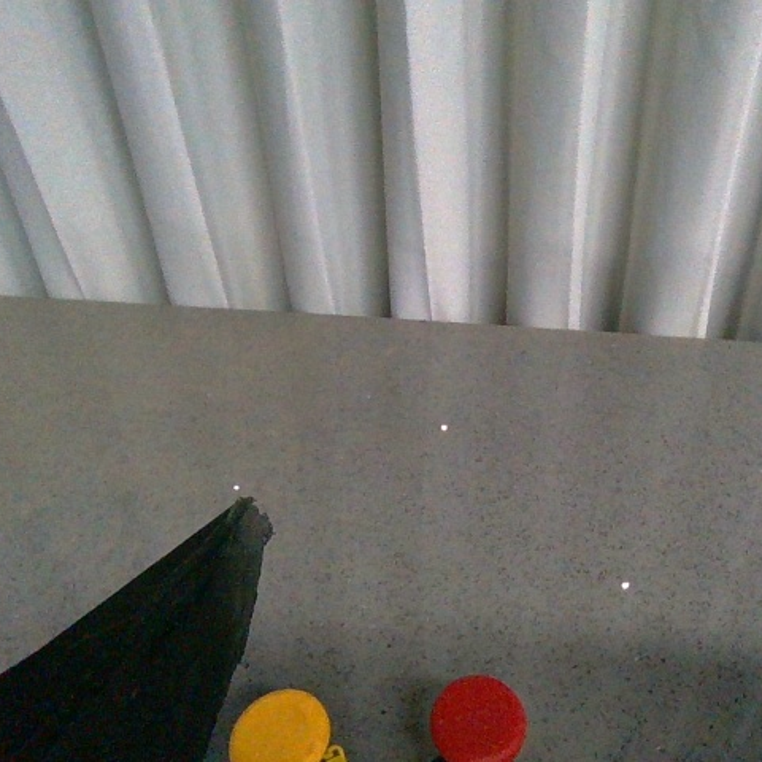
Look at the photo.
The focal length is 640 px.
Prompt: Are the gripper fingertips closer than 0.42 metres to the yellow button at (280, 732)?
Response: Yes.

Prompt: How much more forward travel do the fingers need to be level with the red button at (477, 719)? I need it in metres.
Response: Approximately 0.071 metres.

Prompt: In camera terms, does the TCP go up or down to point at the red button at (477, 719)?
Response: Down.

